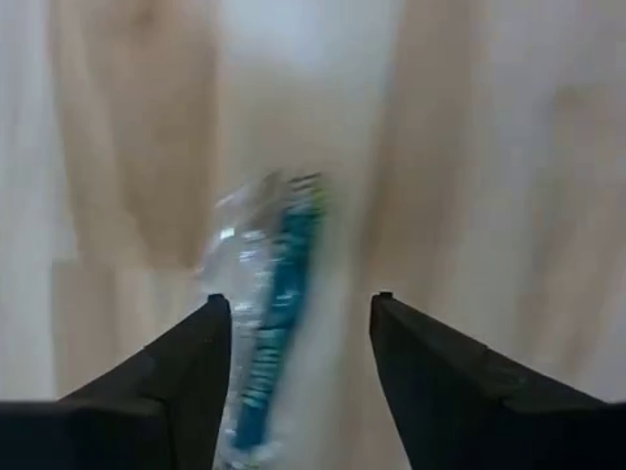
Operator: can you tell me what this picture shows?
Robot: a blurry close-up of a long, thin teal item with clear plastic beside it on a wooden surface, with two dark gripper fingers at the bottom.
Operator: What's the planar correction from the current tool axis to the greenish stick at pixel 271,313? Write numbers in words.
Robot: left one centimetre / down one centimetre
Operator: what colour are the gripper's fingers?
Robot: they're black.
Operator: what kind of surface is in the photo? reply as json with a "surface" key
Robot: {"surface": "light wood with a visible grain"}
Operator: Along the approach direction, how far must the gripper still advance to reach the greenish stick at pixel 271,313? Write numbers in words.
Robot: two centimetres
